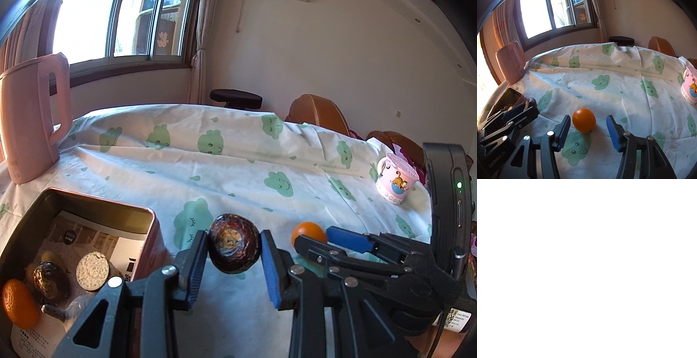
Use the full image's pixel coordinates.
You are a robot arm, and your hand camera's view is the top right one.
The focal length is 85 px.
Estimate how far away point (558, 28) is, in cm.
102.4
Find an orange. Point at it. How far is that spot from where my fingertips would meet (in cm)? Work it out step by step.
Where the fingertips would meet: pixel (588, 118), depth ≈ 12.9 cm
Orange: pixel (584, 120), depth ≈ 11.3 cm
Forward = object depth − fingertip depth = 11.3 − 12.9 = -1.6 cm
Right of the fingertips ≈ -0.6 cm
Down from the fingertips ≈ -0.1 cm
Distance = √(forward² + right² + down²) = √((-1.6)² + (-0.6)² + (-0.1)²) = 1.7 cm
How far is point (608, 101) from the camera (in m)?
0.161
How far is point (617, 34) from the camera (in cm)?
172.8
